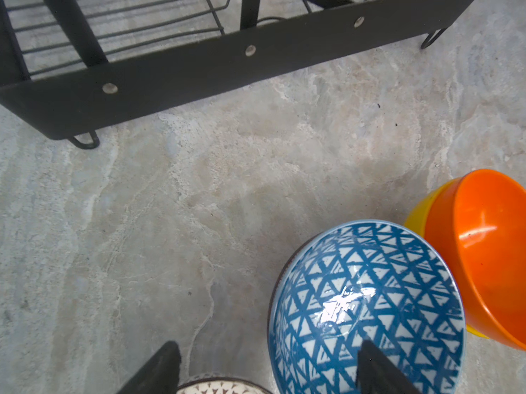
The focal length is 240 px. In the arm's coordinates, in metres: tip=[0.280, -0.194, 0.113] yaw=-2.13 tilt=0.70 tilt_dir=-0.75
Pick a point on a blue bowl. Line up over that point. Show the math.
Blue bowl: pixel (365, 293)
Spot straight below the gripper: (247, 313)
Gap right in the image ~ 0.085 m
Gap up in the image ~ 0.014 m
Image right, in the arm's axes = (cos(yaw), sin(yaw)) = (cos(-2.13), sin(-2.13)) = (-0.531, -0.848)
Image up, in the arm's axes = (-sin(yaw), cos(yaw)) = (0.848, -0.531)
Move = gap right * image right + gap up * image up = 0.085 * (-0.531, -0.848) + 0.014 * (0.848, -0.531) = (-0.033, -0.080) m
Target = tip + move = (0.280, -0.194) + (-0.033, -0.080) = (0.247, -0.274) m
Distance to move = sqrt((-0.033)**2 + (-0.080)**2) = 0.087 m
Lined up before the move (within 0.02 m)? 0.087 >= 0.02, so no
